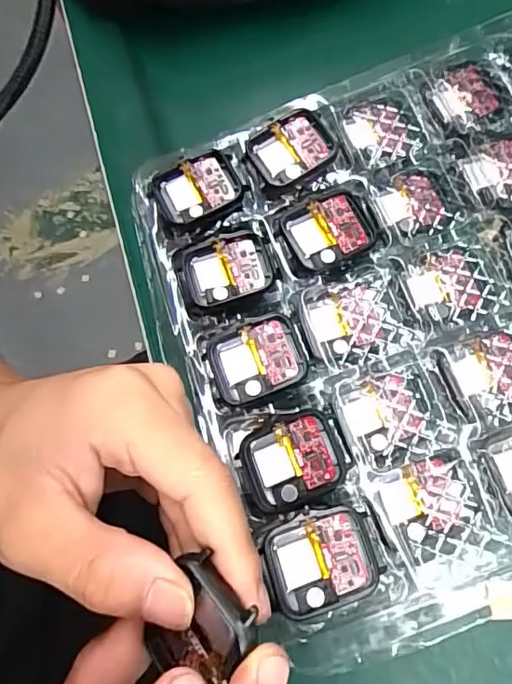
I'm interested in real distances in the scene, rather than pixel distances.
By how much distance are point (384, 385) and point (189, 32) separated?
0.25 meters

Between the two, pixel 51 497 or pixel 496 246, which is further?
pixel 496 246

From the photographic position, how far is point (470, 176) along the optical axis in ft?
0.88

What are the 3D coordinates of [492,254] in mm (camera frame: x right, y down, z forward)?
(118, -43, 250)

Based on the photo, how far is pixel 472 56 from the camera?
11.29 inches

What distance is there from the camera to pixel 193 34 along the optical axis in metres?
0.34

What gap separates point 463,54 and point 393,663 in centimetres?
31.4

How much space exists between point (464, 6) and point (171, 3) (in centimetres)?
18.6

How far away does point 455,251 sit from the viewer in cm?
25.6

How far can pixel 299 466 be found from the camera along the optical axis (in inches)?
9.15

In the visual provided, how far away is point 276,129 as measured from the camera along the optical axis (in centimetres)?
28.5

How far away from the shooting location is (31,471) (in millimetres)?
174

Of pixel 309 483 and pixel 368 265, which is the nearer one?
pixel 309 483

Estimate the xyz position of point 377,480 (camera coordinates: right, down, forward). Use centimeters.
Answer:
(5.4, 6.1, 22.4)

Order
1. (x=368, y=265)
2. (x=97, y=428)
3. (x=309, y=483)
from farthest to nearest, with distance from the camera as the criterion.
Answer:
1. (x=368, y=265)
2. (x=309, y=483)
3. (x=97, y=428)

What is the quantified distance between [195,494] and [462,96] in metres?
0.26

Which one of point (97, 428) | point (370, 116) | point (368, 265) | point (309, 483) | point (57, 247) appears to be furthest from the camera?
point (57, 247)

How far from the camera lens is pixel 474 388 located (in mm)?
237

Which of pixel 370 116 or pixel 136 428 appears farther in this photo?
pixel 370 116

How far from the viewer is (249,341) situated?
0.830 ft

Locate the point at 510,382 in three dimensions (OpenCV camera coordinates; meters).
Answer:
(0.119, 0.019, 0.232)

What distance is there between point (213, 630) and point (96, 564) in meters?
0.04

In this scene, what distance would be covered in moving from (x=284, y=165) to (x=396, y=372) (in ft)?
0.41
